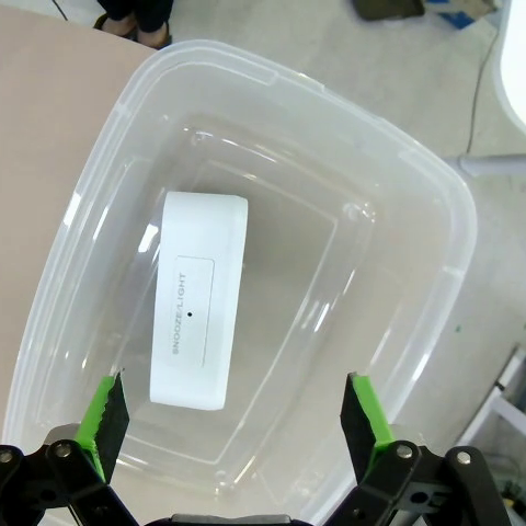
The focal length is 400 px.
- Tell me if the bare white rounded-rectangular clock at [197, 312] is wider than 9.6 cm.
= nope
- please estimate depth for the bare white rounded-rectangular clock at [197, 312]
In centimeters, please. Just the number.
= 22.5
